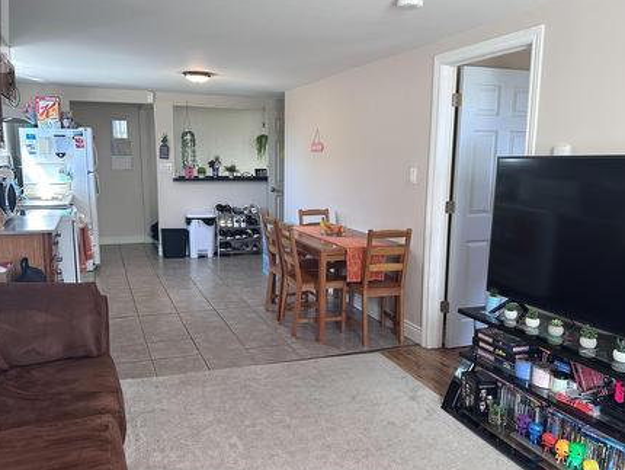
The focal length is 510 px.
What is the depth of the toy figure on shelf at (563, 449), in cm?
228.3
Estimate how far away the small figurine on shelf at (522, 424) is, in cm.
252.1
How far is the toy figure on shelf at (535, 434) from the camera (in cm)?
243.5
